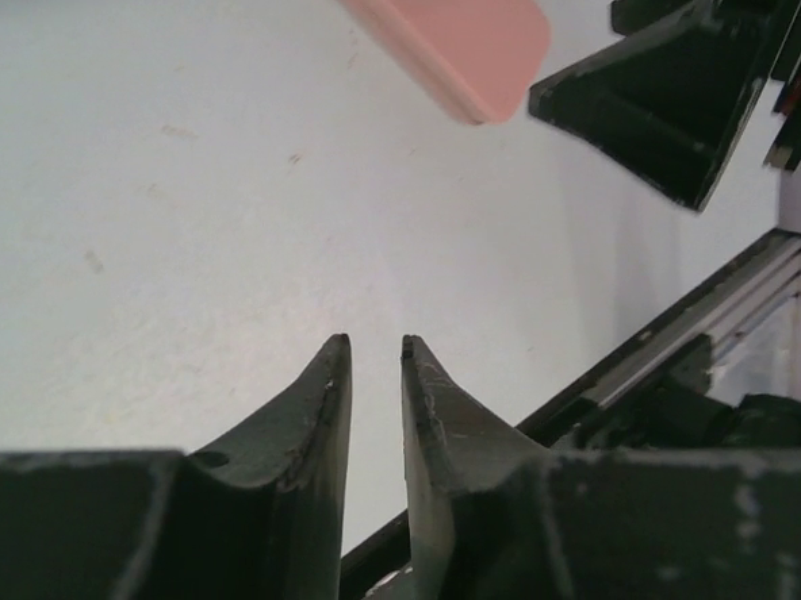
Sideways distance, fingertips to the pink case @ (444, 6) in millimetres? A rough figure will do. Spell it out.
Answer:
Right by thirty-three millimetres.
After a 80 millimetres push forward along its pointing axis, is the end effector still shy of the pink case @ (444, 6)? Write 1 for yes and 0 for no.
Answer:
1
